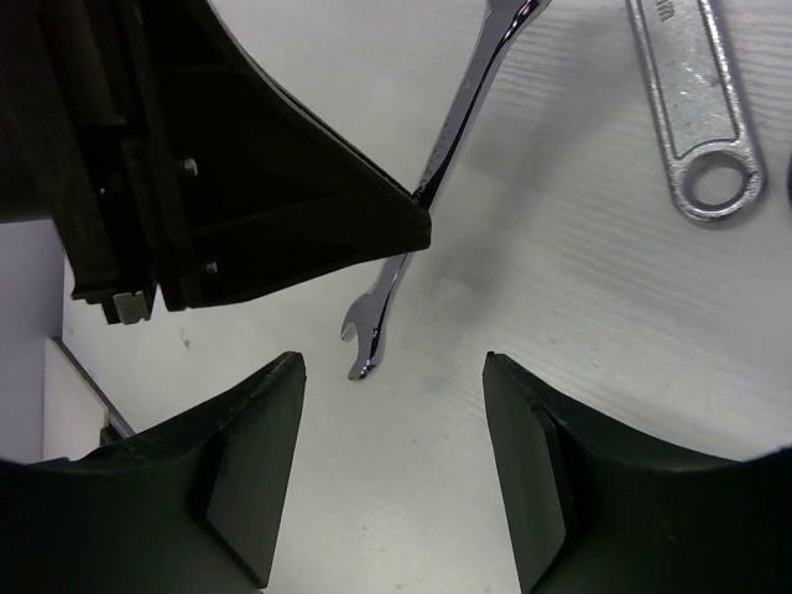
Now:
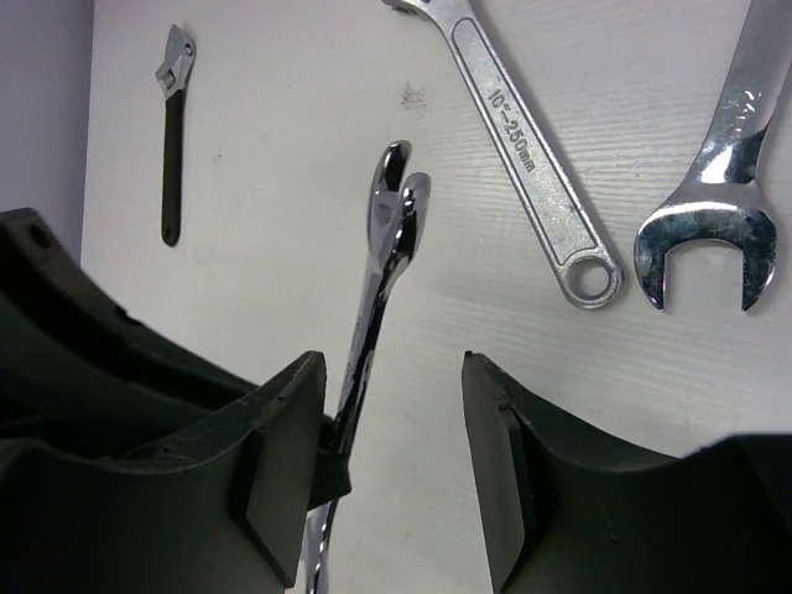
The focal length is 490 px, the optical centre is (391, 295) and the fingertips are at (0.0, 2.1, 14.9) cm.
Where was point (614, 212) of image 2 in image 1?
[772, 93]
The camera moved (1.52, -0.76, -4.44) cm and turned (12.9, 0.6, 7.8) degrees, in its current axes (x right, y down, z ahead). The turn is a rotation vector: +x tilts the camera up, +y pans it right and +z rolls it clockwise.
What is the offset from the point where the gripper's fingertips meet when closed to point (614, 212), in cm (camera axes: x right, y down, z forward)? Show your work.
Match in image 1: (772, 93)
Lens distortion: small
With the camera's turn undone = (772, 93) rotated by (-12.9, -0.6, -7.8) degrees = (716, 169)
Disparity in x = 716 - 614 = 102 px
Pixels from centre = 716 - 391 = 325 px
Depth = (focal length · move right - pixels from centre · move ahead) / disparity = (490 · 1.52 - 325 · (-4.44)) / 102 = (744.8 - (-1443)) / 102 = 2187.8 / 102 = 21.4 cm
Right of the camera = (x - centre x) · depth / focal length = (614 - 391) · 21.4 / 490 = 9.7 cm
Down from the camera = (y - centre y) · depth / focal length = (212 - 295) · 21.4 / 490 = -3.6 cm
From the fingertips = (right, down, depth) - fingertips = (9.7, -3.6, 21.4) - (0.0, 2.1, 14.9) = (9.7, -5.7, 6.5) cm
Would closing now pinch that exact spot? no
